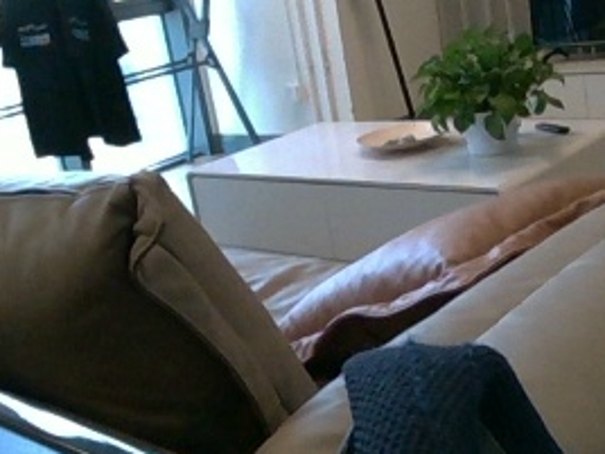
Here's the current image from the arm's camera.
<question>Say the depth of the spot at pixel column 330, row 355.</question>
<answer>44.5 inches.</answer>
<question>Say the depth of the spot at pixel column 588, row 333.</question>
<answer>27.6 inches.</answer>
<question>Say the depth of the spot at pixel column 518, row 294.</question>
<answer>33.9 inches.</answer>
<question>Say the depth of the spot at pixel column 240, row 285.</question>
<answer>31.4 inches.</answer>
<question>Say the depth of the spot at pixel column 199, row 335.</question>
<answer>28.4 inches.</answer>
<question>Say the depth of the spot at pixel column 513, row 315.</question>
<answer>30.0 inches.</answer>
